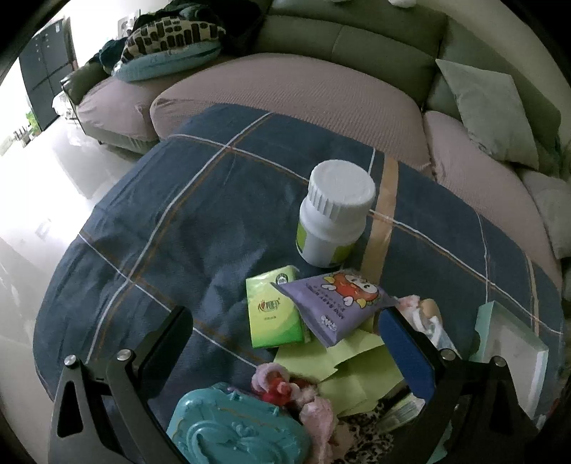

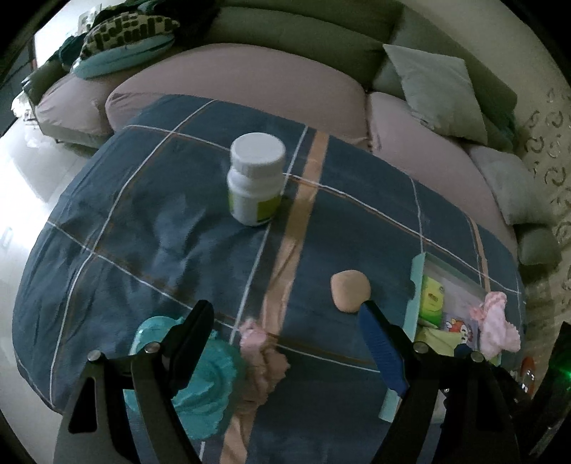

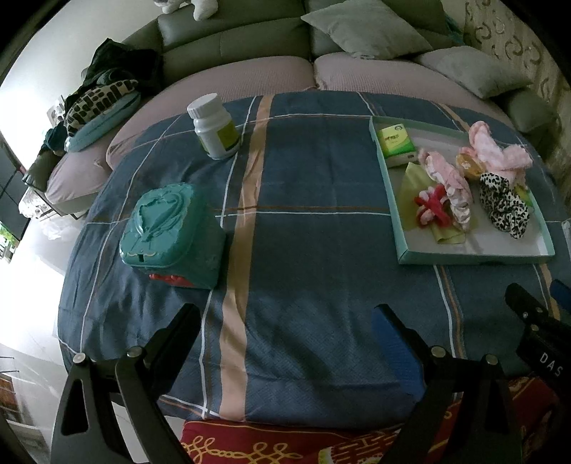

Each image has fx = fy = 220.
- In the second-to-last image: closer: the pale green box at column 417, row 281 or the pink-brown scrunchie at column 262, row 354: the pink-brown scrunchie
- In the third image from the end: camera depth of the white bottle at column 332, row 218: 155 mm
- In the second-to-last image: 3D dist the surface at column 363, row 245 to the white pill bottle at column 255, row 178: 167 mm
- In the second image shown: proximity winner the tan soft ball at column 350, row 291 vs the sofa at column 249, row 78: the tan soft ball
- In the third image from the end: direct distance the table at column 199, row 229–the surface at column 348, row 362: 190 mm
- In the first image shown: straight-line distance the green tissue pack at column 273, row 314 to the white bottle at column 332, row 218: 88 mm
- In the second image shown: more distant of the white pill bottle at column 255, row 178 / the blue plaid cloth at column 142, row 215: the blue plaid cloth
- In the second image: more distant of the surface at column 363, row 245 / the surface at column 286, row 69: the surface at column 286, row 69
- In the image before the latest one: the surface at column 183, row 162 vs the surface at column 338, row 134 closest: the surface at column 183, row 162
